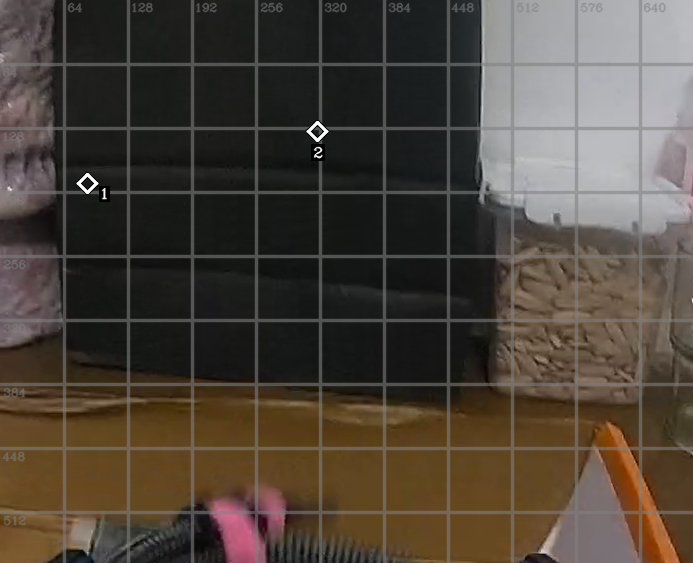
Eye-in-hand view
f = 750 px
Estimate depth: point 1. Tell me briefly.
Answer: That's 0.440 m.
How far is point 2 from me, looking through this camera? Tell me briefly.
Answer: That's 0.406 m.
